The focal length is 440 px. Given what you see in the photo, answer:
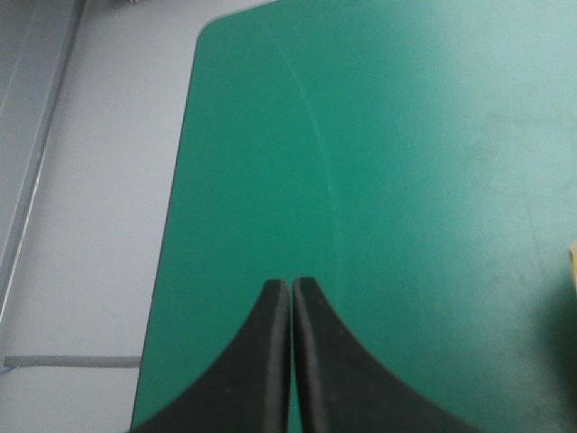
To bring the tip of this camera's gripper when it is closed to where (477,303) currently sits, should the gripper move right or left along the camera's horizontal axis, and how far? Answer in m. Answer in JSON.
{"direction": "right", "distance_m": 0.139}

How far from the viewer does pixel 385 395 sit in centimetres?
6.6

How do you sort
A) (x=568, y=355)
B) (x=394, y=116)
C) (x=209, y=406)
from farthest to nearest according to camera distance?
(x=394, y=116) → (x=568, y=355) → (x=209, y=406)

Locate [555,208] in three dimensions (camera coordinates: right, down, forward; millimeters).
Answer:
(199, 11, 332)

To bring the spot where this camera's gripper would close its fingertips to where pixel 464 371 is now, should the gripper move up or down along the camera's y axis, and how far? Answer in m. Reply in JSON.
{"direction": "down", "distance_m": 0.093}

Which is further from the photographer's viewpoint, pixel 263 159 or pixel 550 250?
pixel 263 159

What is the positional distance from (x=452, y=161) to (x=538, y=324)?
0.140 metres

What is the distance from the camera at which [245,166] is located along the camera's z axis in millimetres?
459

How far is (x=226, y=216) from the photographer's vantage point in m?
0.445

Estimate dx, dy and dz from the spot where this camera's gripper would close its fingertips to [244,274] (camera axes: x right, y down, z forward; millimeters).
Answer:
(-39, 43, 293)

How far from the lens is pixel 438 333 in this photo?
0.331 metres

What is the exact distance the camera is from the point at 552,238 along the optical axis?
1.067ft

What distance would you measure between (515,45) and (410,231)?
0.626 feet

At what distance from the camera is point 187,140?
0.508 metres

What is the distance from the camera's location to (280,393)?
0.071 m

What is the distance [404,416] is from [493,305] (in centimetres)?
30.0

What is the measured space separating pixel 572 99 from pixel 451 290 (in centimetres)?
18.0

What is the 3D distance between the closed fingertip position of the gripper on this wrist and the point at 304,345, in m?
0.035

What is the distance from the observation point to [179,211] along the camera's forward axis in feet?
1.548

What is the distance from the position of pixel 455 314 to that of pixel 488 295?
27mm

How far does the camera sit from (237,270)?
0.417 m

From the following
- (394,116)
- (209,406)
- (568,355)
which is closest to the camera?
(209,406)

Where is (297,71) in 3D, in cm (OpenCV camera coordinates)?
(1.4, -13.3, 48.4)

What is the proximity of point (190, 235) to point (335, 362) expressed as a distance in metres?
0.391

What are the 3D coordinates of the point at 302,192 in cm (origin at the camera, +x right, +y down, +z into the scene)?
(1.6, -0.1, 42.1)

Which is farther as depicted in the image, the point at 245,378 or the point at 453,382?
the point at 453,382

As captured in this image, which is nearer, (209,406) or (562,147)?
(209,406)
